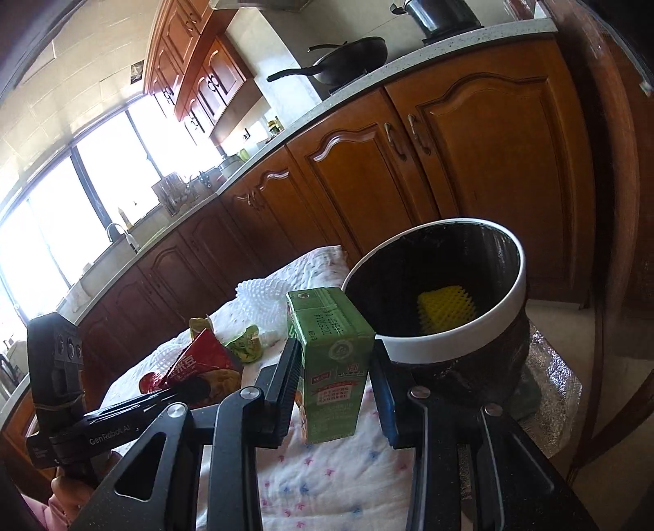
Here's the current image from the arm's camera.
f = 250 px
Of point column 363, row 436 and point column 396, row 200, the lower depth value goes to point column 363, row 436.
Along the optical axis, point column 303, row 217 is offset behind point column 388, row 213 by 279 mm.
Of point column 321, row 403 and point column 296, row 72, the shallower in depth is point column 321, row 403.
